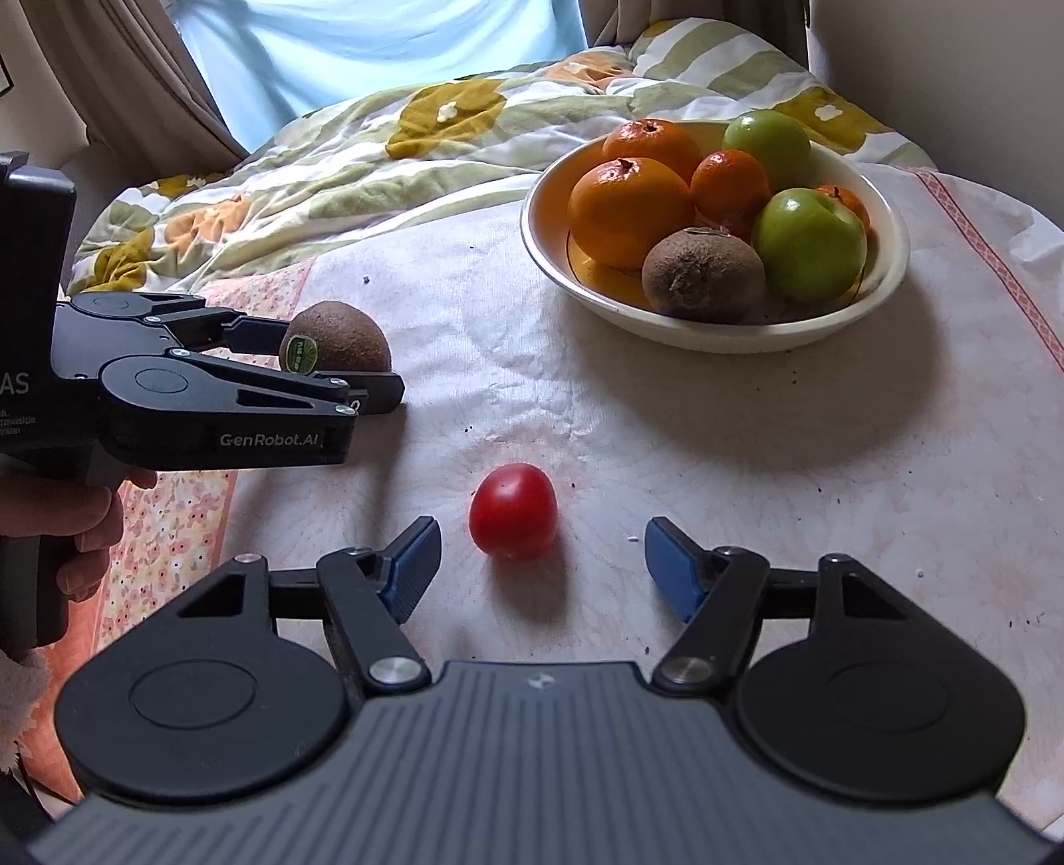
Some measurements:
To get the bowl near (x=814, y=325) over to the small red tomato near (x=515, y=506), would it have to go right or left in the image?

left

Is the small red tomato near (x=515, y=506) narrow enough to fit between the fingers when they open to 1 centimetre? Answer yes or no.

no

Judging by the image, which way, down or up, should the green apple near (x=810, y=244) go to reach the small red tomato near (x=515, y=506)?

down

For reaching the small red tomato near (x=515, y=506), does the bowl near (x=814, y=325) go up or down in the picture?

down

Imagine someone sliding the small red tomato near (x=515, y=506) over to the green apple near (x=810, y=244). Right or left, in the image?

right

